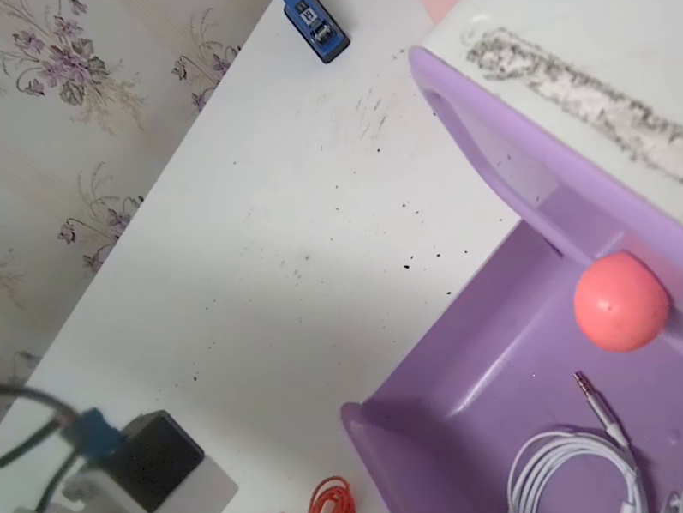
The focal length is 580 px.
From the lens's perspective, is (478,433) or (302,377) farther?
(302,377)

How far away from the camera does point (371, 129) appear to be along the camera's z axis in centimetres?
56.6

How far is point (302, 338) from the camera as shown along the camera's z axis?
0.483 m

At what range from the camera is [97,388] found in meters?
0.615

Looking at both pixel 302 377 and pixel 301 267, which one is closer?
pixel 302 377

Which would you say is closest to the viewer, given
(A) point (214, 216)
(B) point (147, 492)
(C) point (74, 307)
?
(B) point (147, 492)

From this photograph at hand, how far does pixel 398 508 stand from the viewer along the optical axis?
20.9 centimetres

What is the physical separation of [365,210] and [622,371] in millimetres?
315

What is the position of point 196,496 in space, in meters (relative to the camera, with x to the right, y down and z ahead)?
(-0.054, 0.090, 0.247)

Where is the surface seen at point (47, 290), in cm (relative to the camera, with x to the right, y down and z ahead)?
(-30.8, 4.2, 76.0)

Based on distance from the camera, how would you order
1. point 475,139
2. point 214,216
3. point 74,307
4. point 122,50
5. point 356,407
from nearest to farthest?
1. point 475,139
2. point 356,407
3. point 214,216
4. point 74,307
5. point 122,50

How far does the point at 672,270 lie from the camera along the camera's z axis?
0.104 metres

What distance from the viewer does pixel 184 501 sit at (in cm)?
24.4

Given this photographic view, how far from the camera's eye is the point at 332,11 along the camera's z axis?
2.355 ft

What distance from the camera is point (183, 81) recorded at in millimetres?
829

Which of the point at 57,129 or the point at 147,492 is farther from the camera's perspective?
the point at 57,129

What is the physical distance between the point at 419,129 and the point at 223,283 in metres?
0.223

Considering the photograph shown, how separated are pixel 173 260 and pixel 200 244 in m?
0.034

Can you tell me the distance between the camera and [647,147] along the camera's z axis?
0.107 meters

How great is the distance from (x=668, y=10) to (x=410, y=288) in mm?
329

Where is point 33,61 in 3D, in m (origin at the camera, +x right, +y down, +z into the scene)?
(-0.297, -0.181, 0.734)

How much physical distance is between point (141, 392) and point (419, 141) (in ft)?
1.056

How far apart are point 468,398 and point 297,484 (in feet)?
0.606
